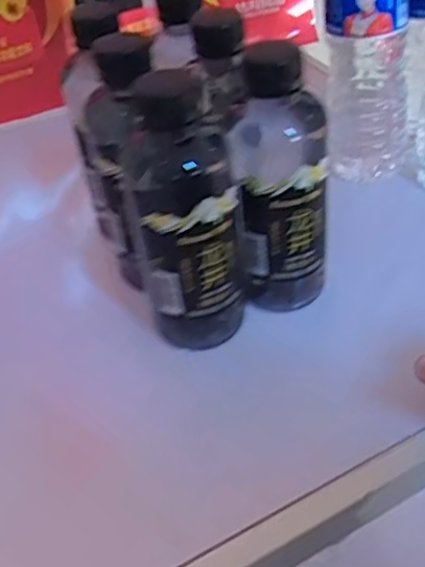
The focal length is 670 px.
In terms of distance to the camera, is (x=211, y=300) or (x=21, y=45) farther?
(x=21, y=45)

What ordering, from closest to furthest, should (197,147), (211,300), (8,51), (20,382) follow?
(197,147), (211,300), (20,382), (8,51)

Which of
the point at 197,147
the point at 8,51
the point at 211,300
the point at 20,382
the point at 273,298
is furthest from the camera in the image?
the point at 8,51

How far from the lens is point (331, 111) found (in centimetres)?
49.4

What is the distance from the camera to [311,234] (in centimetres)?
38.9

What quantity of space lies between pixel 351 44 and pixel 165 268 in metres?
0.203

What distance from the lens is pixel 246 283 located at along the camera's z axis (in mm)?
414

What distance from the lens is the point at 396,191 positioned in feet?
1.702

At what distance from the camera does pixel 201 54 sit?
1.287 feet

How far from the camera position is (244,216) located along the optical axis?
1.253ft

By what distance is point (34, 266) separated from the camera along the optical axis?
0.508 metres

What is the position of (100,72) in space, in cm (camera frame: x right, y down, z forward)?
(-6.3, -11.9, 37.1)

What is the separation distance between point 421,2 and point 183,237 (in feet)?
0.820

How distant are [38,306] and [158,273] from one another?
0.159 m

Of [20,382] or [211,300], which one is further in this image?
[20,382]

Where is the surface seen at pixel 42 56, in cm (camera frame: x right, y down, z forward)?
(-17.3, -23.0, 67.0)

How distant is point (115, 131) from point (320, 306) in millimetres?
253

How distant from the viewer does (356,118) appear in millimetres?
490

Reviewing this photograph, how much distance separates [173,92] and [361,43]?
0.183m

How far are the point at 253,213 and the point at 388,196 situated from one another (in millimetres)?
190

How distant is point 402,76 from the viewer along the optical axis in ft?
1.616

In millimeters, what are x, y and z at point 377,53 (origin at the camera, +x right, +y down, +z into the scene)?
(115, -160, 450)
